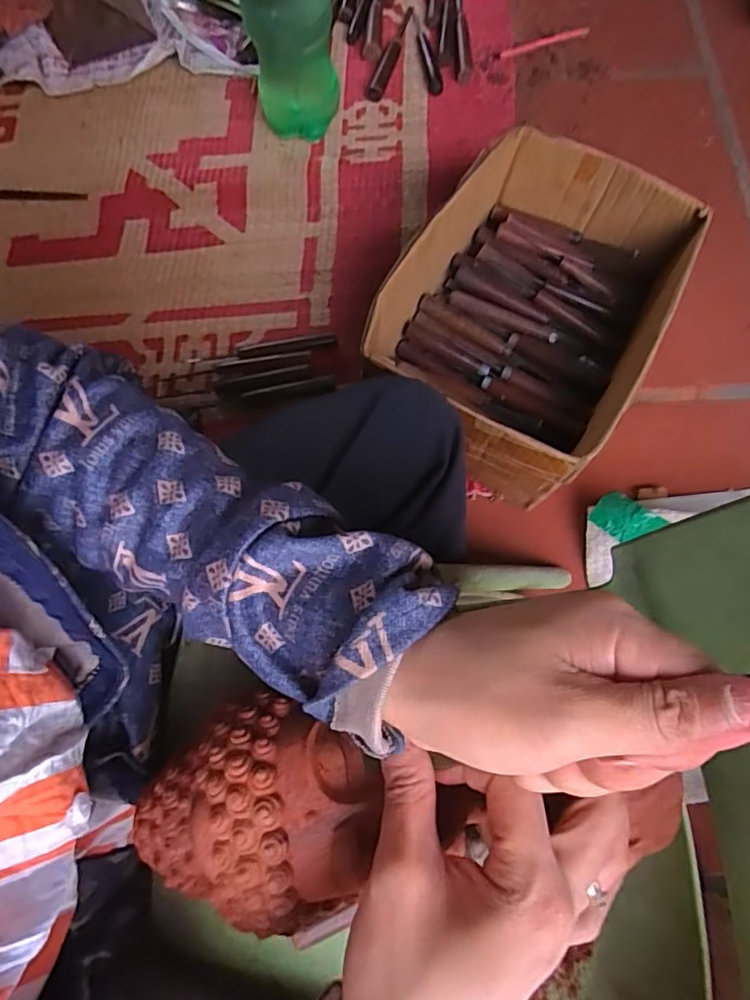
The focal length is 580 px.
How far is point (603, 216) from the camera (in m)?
0.542
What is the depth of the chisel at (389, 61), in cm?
84.5
